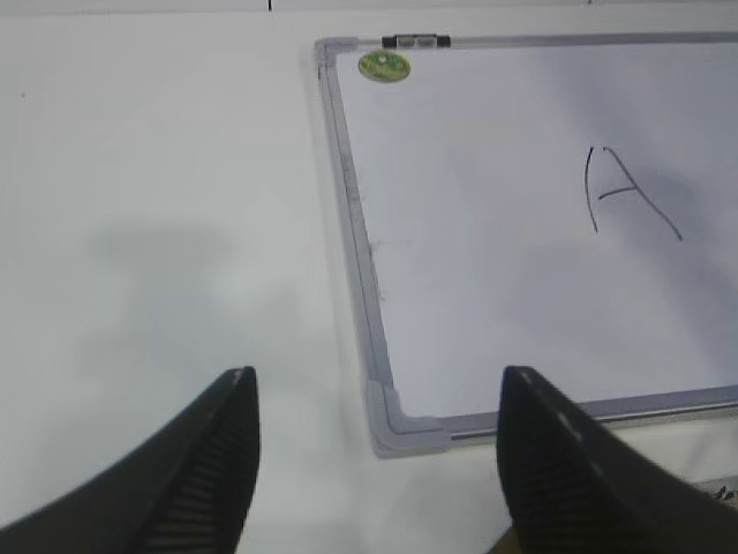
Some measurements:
[request] How distant is the board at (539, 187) from the gripper fingertips? In cm, please. Tell me briefly.
[reply] About 41.6 cm.
